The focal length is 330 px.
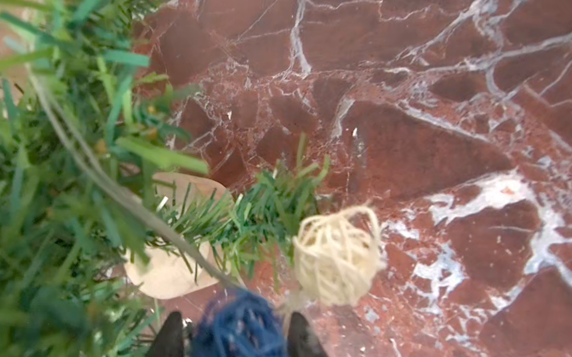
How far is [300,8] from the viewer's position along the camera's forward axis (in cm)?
26.3

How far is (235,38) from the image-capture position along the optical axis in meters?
0.28

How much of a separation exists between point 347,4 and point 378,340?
0.715 ft

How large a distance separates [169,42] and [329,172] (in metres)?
0.20

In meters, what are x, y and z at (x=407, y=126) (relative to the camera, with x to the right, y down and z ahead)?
(0.078, -0.033, 0.233)

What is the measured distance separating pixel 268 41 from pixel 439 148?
0.15 metres

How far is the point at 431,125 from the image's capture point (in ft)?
0.75

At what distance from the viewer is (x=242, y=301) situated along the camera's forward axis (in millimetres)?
98

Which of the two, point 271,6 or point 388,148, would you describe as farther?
point 271,6

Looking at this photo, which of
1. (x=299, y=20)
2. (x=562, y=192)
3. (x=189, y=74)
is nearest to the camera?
(x=562, y=192)

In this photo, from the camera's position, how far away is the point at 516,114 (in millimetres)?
216

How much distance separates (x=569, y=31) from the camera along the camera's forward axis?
0.694 feet

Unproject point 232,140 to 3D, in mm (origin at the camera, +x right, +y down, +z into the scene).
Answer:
(-46, -30, 273)

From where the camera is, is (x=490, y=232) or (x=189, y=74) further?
(x=189, y=74)

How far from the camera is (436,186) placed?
22.6 cm

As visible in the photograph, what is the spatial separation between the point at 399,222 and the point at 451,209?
3.0 centimetres

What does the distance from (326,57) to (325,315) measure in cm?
17.2

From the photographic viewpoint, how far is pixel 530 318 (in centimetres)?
20.9

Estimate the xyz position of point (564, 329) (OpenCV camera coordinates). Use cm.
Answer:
(13.9, 7.0, 20.5)

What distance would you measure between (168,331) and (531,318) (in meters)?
0.20

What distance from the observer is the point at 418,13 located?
0.774 feet

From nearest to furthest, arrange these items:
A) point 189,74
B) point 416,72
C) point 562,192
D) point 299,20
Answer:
1. point 562,192
2. point 416,72
3. point 299,20
4. point 189,74

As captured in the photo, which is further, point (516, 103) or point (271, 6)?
point (271, 6)
